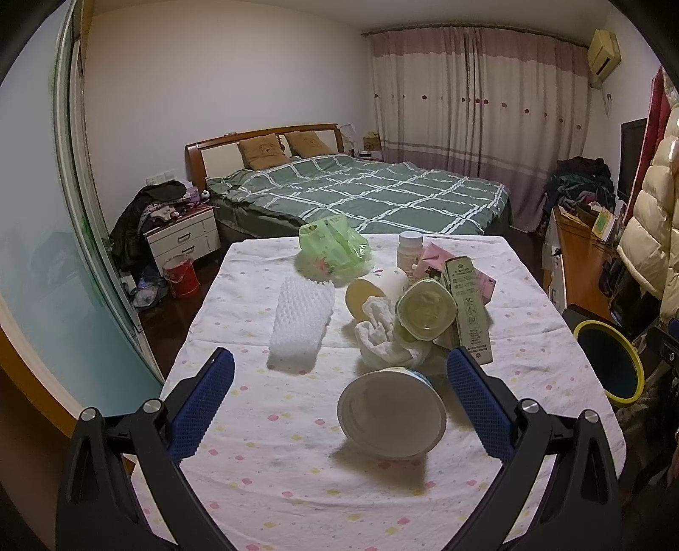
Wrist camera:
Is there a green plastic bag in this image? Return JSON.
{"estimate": true}
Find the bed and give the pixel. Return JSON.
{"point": [365, 191]}
